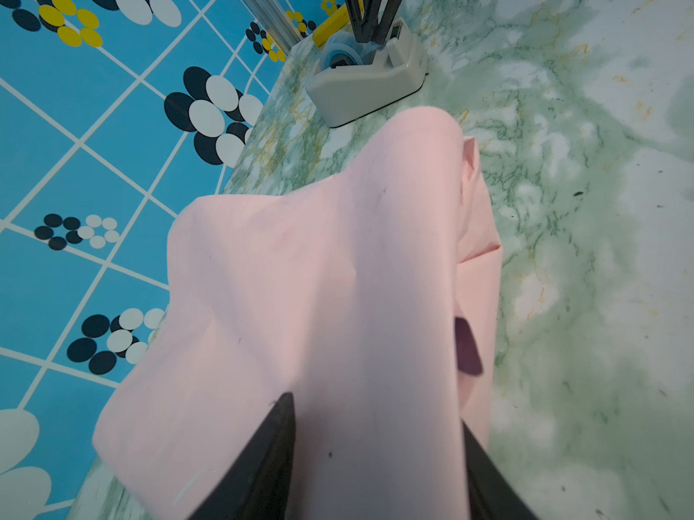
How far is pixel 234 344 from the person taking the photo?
0.442ft

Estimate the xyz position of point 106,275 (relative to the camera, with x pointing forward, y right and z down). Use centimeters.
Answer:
(36.9, -29.3, 1.7)

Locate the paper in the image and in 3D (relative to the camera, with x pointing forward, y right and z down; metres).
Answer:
(333, 270), at (0.117, -0.005, 0.003)

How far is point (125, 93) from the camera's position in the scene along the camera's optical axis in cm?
38.9

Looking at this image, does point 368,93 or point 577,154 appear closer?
point 577,154

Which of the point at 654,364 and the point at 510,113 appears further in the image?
the point at 510,113

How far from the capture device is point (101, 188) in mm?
367

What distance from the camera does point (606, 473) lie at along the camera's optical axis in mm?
104

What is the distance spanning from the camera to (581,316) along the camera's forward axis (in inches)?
4.91

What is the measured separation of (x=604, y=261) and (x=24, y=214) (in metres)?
0.50

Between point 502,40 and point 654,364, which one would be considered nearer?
point 654,364

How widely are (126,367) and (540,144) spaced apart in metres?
0.48

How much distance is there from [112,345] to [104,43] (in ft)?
1.18

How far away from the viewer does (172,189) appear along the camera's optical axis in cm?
42.7

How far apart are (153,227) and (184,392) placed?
1.118 feet

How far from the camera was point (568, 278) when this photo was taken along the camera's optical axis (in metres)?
0.13

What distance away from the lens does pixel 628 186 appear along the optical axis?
132 mm

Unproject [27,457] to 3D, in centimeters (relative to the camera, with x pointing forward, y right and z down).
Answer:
(31.8, -32.1, 18.6)
